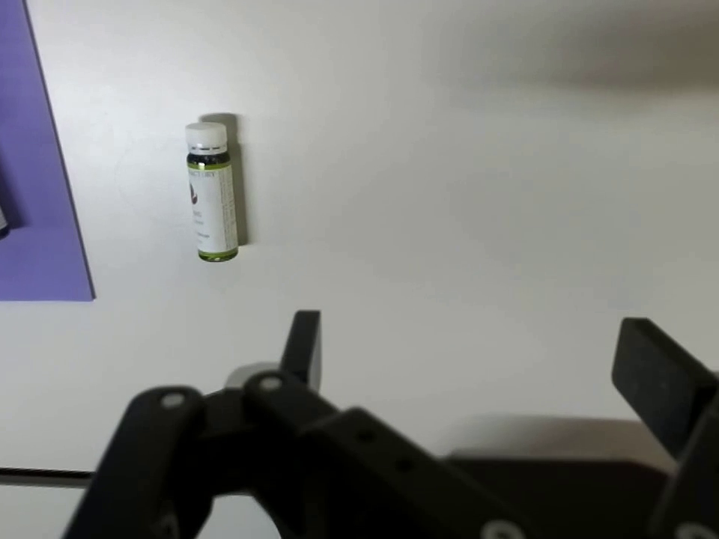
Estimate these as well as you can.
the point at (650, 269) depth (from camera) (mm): 348
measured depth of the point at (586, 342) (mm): 374
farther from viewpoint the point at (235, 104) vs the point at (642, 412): point at (235, 104)
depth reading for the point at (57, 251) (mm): 350
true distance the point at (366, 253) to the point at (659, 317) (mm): 200
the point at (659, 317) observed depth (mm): 363
